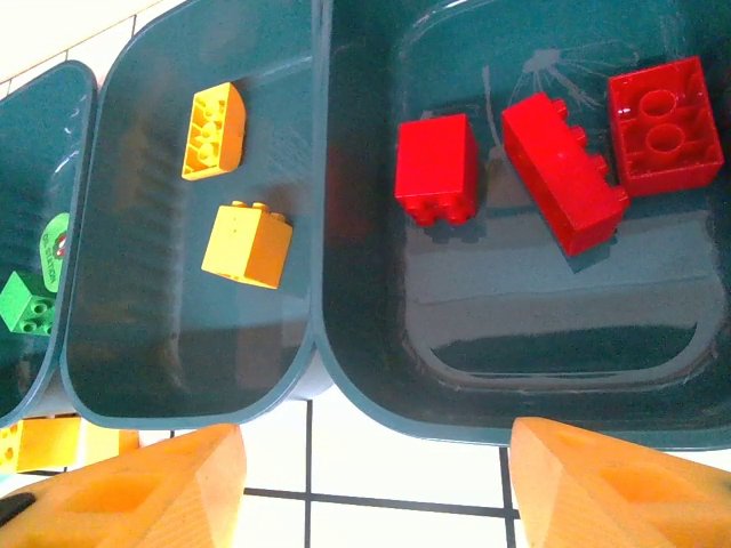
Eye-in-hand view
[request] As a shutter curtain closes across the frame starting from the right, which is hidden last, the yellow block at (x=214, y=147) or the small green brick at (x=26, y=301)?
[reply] the small green brick
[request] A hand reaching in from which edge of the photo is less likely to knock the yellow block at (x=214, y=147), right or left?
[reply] right
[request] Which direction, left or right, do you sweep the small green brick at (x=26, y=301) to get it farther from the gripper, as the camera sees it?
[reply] left
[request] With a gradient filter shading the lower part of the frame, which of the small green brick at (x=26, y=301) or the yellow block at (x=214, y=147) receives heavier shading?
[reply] the small green brick
